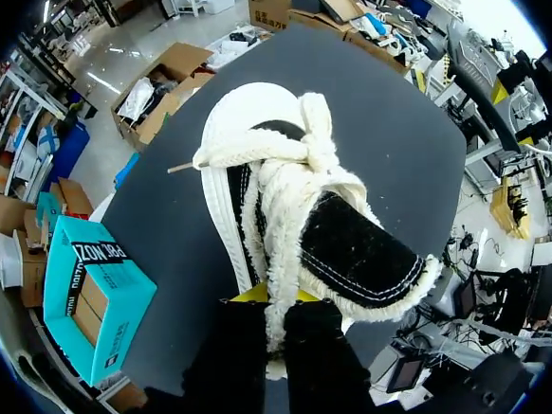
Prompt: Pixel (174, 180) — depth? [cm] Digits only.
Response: 36.5

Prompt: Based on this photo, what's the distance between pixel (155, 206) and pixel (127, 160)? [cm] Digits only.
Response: 128.1

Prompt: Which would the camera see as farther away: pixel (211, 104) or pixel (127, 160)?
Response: pixel (127, 160)

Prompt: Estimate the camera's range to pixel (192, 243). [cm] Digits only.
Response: 34.4

